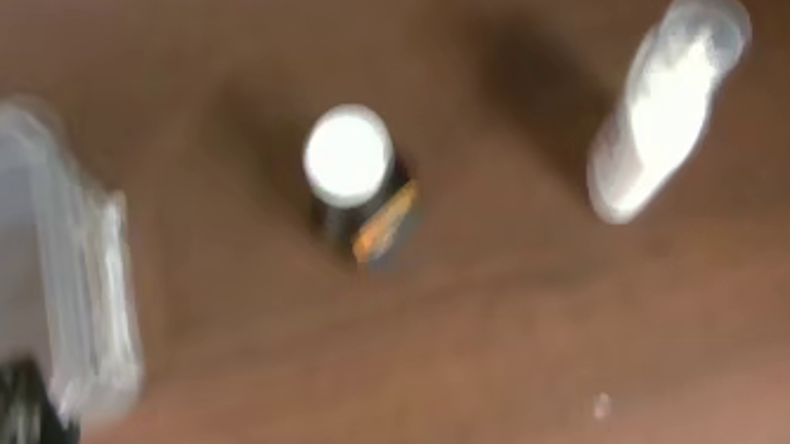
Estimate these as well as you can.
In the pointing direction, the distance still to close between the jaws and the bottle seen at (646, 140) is 20.6 centimetres.
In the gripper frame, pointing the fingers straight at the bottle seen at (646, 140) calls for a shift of 9.1 centimetres to the right and 6.5 centimetres down.
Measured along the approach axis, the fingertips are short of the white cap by 18.9 centimetres.
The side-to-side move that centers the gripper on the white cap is 2.8 centimetres to the left.
